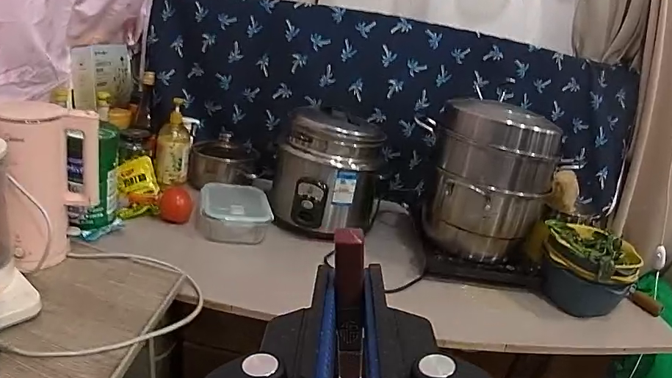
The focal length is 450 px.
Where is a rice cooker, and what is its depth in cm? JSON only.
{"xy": [325, 174], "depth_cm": 94.9}
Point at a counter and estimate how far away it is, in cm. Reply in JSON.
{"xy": [267, 278], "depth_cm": 79.3}
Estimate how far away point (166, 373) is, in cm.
81.2
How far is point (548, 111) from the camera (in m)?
1.206
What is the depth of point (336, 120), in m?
0.995
